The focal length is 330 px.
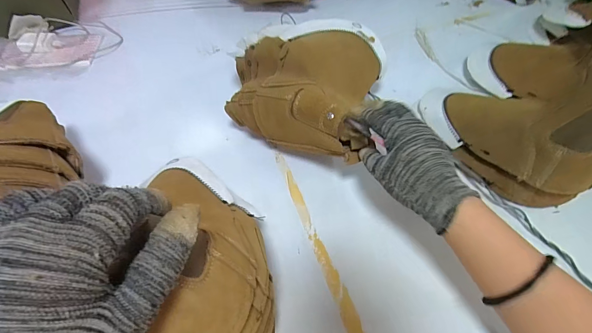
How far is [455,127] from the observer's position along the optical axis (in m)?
0.494

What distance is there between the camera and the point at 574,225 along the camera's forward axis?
0.420 meters

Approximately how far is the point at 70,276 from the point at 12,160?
0.276 metres

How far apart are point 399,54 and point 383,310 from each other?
511 millimetres

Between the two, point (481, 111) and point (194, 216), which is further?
point (481, 111)

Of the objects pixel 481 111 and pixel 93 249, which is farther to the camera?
pixel 481 111

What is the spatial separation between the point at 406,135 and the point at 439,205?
0.077 m

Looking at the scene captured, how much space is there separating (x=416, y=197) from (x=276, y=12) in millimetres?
618

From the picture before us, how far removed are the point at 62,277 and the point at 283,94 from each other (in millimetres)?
332

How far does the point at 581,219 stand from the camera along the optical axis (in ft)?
1.376

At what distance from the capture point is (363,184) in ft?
1.494

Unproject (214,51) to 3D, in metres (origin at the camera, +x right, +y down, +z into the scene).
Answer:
(-0.168, -0.238, 0.688)

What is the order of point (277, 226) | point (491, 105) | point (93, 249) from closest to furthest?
point (93, 249) < point (277, 226) < point (491, 105)

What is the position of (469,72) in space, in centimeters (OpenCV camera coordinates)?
(31.2, -16.9, 59.7)

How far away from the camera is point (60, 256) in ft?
0.448

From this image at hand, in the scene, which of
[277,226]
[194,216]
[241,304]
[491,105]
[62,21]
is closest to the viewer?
[194,216]

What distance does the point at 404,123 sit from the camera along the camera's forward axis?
1.139 feet

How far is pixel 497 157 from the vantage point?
43.9cm

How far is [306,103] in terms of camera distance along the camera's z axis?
1.334 ft

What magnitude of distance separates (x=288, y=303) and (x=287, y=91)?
0.254 meters

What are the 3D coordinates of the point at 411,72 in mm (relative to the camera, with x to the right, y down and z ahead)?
(221, -180, 637)

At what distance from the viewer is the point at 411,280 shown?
14.78 inches

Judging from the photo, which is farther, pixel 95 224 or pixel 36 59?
pixel 36 59
